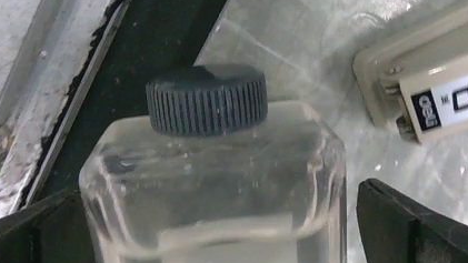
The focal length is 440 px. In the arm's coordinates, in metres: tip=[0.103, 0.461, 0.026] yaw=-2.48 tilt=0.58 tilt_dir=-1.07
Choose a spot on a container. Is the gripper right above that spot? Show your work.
Container: pixel (215, 193)
Spot straight below the gripper: (240, 181)
Gap right in the image ≈ -0.008 m
Gap up in the image ≈ 0.010 m (measured in the arm's xy plane; from this camera angle, the point appears below the landing spot)
Image right, in the arm's axes = (cos(yaw), sin(yaw)) = (cos(-2.48), sin(-2.48)) = (-0.789, -0.614)
Image up, in the arm's axes = (-sin(yaw), cos(yaw)) = (0.614, -0.789)
Move = gap right * image right + gap up * image up = -0.008 * (-0.789, -0.614) + 0.010 * (0.614, -0.789) = (0.012, -0.003) m
Goal = tip + move = (0.103, 0.461) + (0.012, -0.003) = (0.115, 0.458) m
Distance to move = sqrt(0.012^2 + (-0.003)^2) = 0.012 m
Lined up (within 0.02 m)? 0.012 < 0.02, so yes
